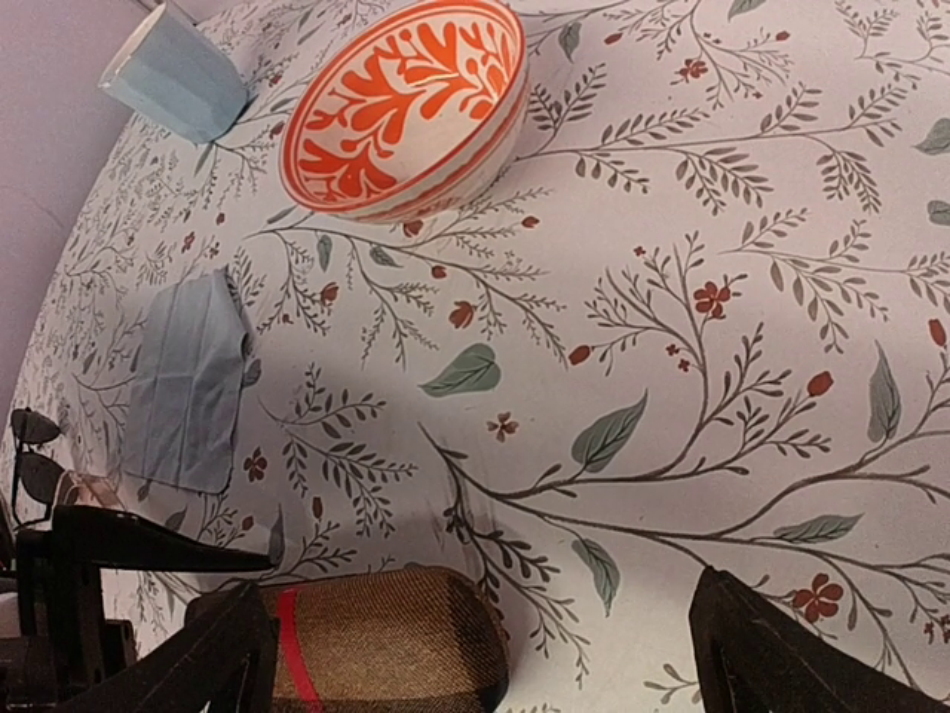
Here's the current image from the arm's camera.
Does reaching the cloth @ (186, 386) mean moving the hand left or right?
Left.
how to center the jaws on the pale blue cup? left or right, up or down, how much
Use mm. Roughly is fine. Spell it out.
Two hundred twenty-four millimetres to the left, one hundred fifty-one millimetres up.
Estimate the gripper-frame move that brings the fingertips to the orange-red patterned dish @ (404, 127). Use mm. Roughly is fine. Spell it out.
Thirty-six millimetres to the left, ninety millimetres up, one hundred ninety-one millimetres forward.
